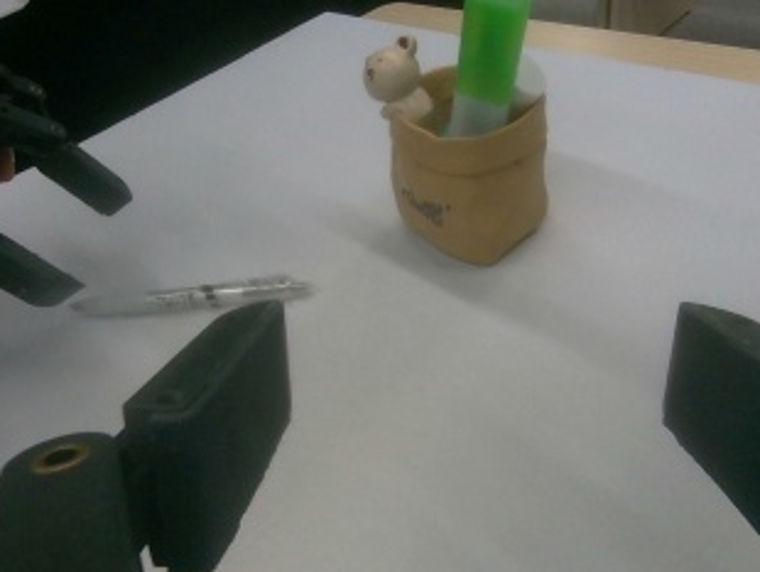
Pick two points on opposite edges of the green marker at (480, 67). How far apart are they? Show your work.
Physical size ≈ 2.4 cm
Edges: (459, 64), (518, 73)
Apparent size = √((518 - 459)² + (73 - 64)²) = 60 px
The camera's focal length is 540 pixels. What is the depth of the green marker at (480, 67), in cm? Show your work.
Distance = focal length × physical size / apparent size = 540 × 2.4 / 60 = 21.6 cm
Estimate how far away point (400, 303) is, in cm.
27.4
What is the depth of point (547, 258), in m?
0.28
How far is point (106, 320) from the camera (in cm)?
30.2
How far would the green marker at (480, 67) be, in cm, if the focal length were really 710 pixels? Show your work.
Distance = focal length × physical size / apparent size = 710 × 2.4 / 60 = 28.4 cm
